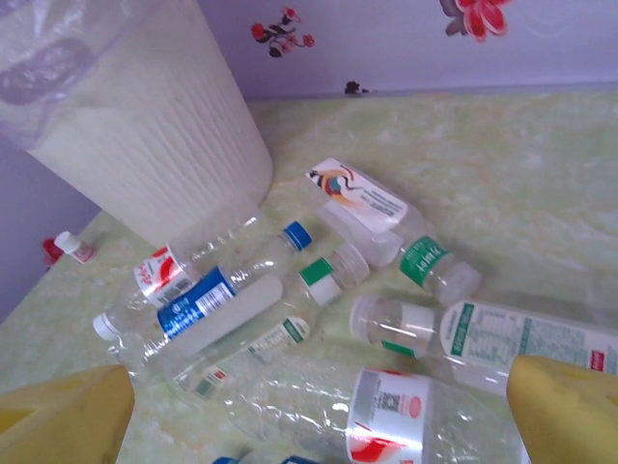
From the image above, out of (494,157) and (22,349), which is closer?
(494,157)

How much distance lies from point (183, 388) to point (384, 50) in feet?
1.66

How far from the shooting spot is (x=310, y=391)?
276mm

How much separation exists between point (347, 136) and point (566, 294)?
0.34m

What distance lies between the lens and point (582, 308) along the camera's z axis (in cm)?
29.5

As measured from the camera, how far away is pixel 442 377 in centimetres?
30.1

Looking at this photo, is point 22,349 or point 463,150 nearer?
point 463,150

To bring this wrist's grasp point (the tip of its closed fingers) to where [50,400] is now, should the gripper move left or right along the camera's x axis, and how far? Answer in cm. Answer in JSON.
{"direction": "left", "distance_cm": 5.2}

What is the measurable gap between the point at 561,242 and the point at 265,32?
20.80 inches

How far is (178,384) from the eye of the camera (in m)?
0.32

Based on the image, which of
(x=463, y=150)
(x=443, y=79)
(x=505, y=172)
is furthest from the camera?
(x=443, y=79)

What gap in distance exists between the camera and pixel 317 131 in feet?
1.86

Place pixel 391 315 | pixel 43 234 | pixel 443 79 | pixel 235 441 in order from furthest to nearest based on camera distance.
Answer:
pixel 43 234 > pixel 443 79 > pixel 235 441 > pixel 391 315

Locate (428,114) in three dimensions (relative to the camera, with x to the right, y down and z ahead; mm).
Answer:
(156, -158, 502)

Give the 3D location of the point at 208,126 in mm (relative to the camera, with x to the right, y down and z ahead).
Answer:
(-112, -114, 404)

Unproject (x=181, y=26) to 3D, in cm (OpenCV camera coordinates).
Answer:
(-12.0, -19.0, 34.3)

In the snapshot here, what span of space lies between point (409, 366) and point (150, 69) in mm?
341

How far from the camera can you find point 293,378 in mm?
287

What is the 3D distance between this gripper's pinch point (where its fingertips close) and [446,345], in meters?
0.19

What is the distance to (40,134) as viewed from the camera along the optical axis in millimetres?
332

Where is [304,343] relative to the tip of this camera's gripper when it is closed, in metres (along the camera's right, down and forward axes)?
(-0.009, 0.071, 0.271)

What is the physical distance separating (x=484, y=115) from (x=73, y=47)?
1.421ft

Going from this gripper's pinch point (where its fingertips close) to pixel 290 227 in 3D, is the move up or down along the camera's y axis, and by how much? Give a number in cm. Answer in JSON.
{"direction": "up", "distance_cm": 4.2}

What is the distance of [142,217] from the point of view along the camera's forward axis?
0.44 metres

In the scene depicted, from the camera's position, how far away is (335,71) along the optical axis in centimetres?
60.9

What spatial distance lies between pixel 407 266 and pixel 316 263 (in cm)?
8.5

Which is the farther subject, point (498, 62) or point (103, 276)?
point (103, 276)
